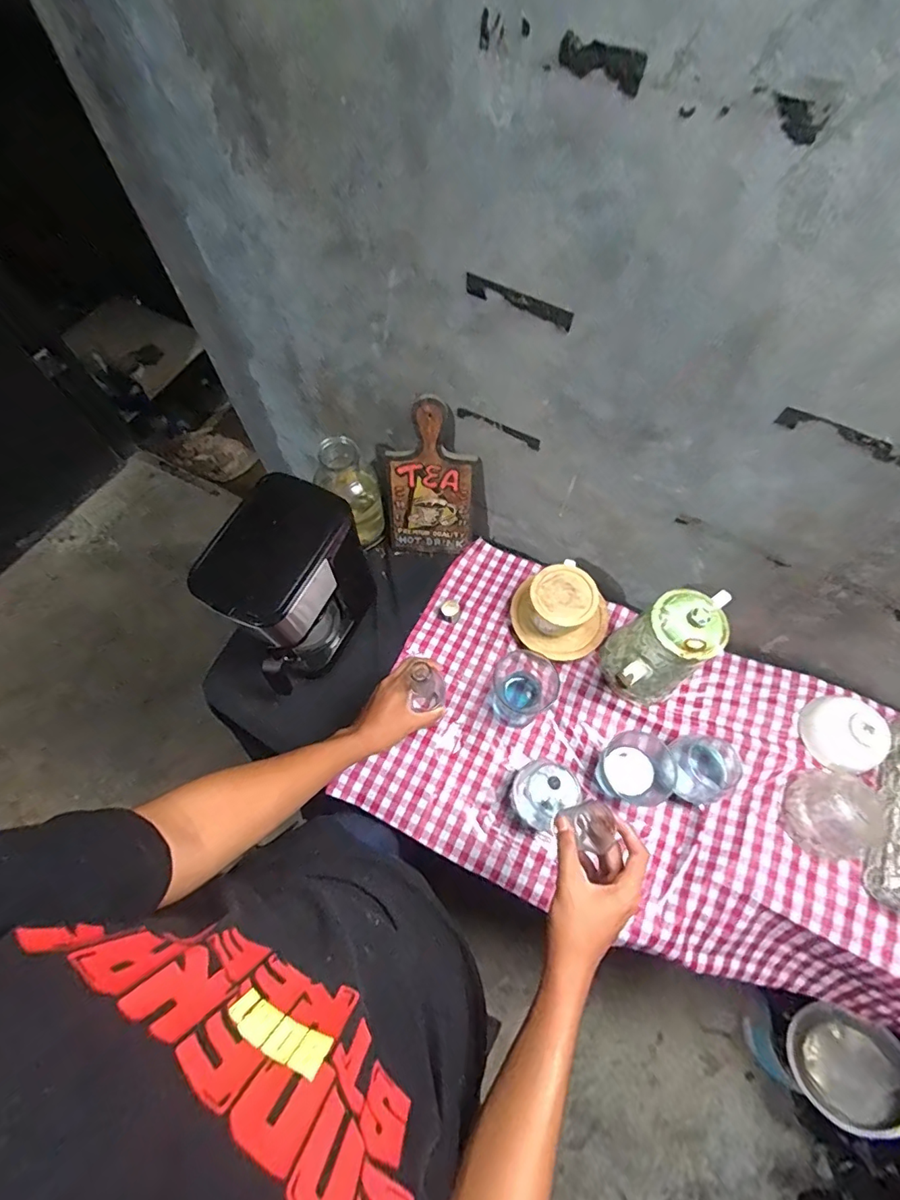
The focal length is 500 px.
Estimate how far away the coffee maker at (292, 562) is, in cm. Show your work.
Opposite edges: (344, 500), (242, 630)
Real size ≈ 23.7 cm
Apparent size = √((344 − 242)² + (630 − 500)²) = 165 px
Depth = focal length × real size / apparent size = 500 × 23.7 / 165 = 71.8 cm
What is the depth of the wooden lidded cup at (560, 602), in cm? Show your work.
Opposite edges: (567, 560), (567, 632)
Real size ≈ 11.4 cm
Apparent size = 632 − 560 = 72 px
Depth = focal length × real size / apparent size = 500 × 11.4 / 72 = 79.2 cm
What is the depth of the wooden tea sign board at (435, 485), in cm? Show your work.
Opposite edges: (435, 397), (420, 552)
Real size ≈ 24.8 cm
Apparent size = √((435 − 420)² + (552 − 397)²) = 156 px
Depth = focal length × real size / apparent size = 500 × 24.8 / 156 = 79.5 cm
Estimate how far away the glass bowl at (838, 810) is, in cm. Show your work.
Opposite edges: (779, 815), (884, 815)
Real size ≈ 14.0 cm
Apparent size = 884 − 779 = 105 px
Depth = focal length × real size / apparent size = 500 × 14.0 / 105 = 66.7 cm
